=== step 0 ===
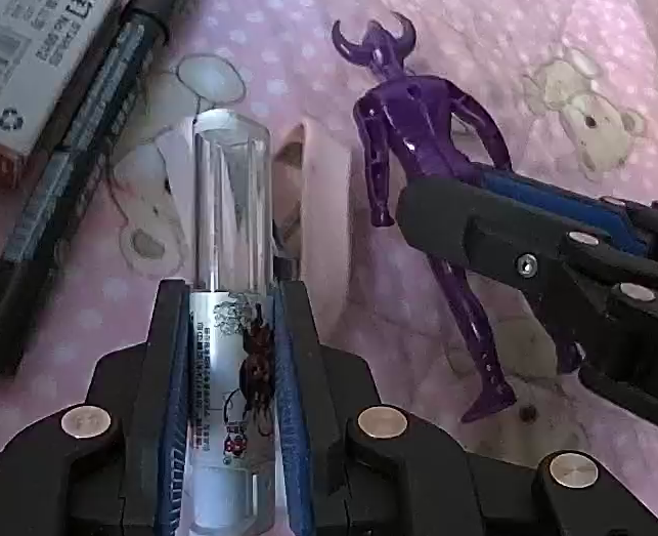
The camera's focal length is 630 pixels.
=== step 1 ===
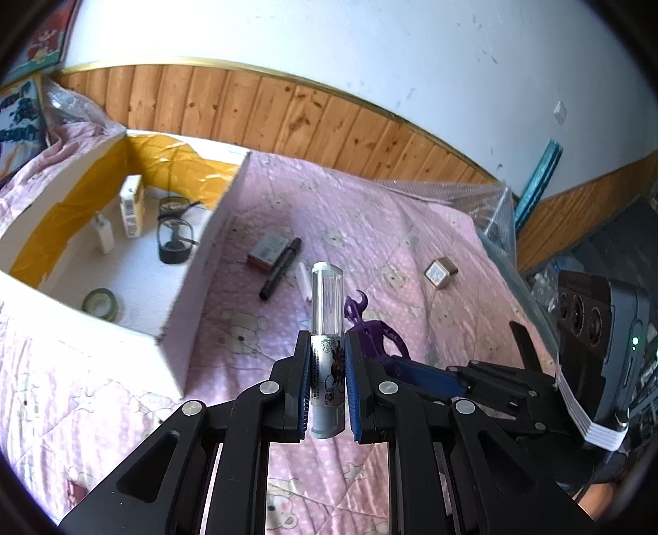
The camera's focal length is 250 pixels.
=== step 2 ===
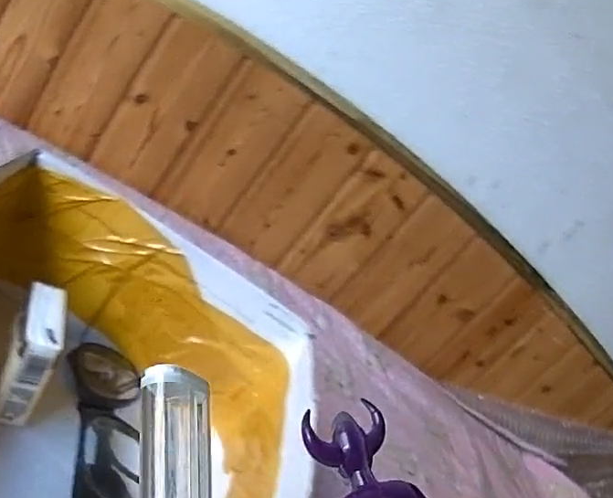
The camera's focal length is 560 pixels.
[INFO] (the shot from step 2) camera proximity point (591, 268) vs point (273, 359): point (273, 359)
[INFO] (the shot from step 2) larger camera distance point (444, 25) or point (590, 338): point (590, 338)
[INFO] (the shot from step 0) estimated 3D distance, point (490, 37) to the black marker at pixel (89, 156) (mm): 168
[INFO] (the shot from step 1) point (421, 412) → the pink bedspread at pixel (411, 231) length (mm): 584
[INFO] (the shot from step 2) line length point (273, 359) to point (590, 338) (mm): 666
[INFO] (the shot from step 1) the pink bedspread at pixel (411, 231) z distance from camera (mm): 599
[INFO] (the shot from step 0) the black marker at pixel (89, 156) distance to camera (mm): 138
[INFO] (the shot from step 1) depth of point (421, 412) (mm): 65
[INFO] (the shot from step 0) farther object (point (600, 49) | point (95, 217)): point (600, 49)
